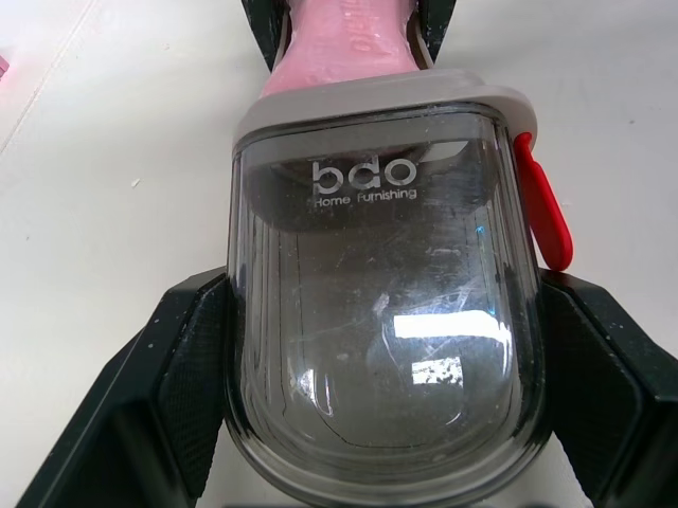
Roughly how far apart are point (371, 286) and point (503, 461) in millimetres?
39

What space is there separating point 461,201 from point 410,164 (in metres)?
0.013

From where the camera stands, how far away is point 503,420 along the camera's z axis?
0.237 feet

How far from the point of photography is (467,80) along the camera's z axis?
8.8cm

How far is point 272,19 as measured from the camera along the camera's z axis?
13.6cm

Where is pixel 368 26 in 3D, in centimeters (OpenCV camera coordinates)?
(0.8, -6.3, 11.5)

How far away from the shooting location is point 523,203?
0.089 meters

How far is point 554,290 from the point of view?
0.079 m

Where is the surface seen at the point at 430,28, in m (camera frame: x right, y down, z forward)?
(0.030, -0.073, 0.133)

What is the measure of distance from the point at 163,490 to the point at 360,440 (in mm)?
33

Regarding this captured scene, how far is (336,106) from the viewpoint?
0.298 ft

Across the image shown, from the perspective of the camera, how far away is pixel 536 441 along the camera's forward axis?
0.242ft

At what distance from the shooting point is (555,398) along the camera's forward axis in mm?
78

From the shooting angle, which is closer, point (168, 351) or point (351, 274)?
point (168, 351)

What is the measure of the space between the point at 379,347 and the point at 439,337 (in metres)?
0.011

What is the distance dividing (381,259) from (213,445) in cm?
4.9

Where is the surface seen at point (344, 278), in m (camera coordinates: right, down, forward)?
(0.001, 0.005, 0.083)

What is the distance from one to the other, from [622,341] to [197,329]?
6.9 cm

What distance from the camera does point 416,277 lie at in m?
0.081
